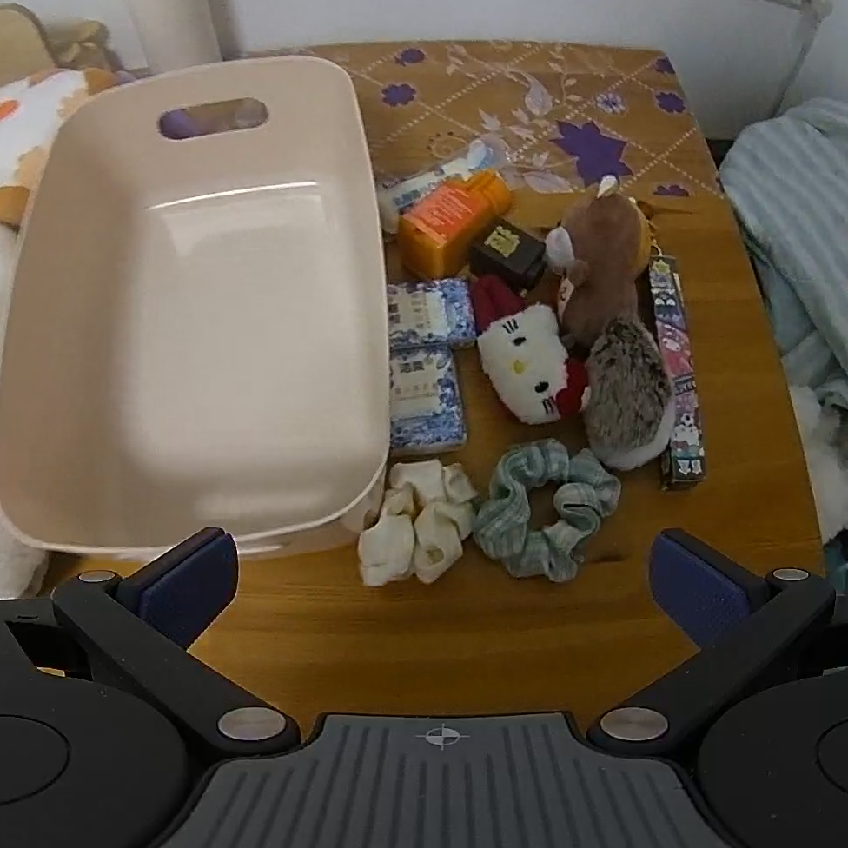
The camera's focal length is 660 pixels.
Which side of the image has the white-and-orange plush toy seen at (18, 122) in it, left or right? left
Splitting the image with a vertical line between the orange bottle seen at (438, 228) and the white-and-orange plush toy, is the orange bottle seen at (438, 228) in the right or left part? right
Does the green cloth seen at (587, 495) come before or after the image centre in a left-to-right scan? after
